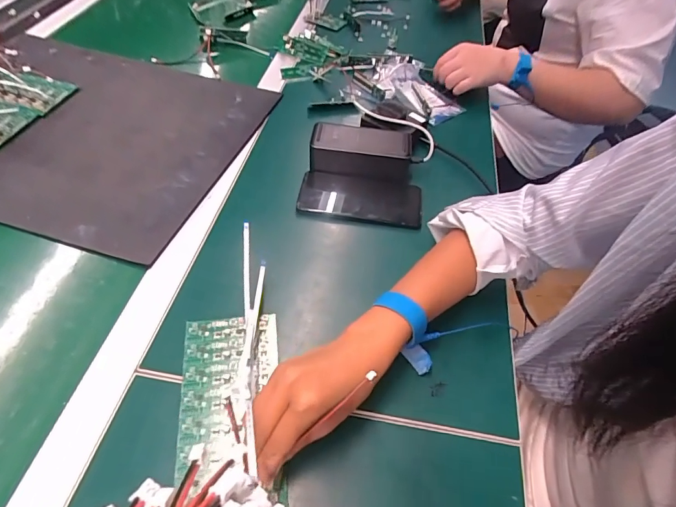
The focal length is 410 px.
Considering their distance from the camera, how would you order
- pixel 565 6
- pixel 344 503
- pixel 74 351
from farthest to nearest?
pixel 565 6 > pixel 74 351 > pixel 344 503

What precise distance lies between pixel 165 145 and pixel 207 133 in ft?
0.191

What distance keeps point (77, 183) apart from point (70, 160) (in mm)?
47

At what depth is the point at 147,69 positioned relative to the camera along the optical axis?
2.194 feet

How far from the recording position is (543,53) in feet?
2.474

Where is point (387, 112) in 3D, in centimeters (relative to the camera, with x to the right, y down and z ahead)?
(6.8, -19.4, 55.6)

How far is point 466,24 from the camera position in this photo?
2.996 ft

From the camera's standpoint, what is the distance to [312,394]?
292 mm

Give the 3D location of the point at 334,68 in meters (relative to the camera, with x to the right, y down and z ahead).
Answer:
(-0.004, -0.297, 0.657)

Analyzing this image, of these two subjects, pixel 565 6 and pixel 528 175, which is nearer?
pixel 565 6

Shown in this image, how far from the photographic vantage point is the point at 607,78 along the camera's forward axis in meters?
0.628

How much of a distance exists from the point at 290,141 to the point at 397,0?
1.620 feet

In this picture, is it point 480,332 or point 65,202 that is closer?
point 480,332

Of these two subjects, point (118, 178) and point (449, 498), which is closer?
point (449, 498)

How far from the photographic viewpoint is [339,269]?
1.483 ft

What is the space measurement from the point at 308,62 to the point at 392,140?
293 millimetres

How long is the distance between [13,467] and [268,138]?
1.463 ft

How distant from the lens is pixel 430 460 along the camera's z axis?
343 mm

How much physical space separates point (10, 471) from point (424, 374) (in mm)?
345

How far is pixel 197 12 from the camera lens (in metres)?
0.781

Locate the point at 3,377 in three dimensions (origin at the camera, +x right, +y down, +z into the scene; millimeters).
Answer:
(-291, 109, 368)

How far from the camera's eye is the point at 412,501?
0.324m

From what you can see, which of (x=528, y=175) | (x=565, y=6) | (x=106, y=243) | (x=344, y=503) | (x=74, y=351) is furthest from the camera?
(x=528, y=175)
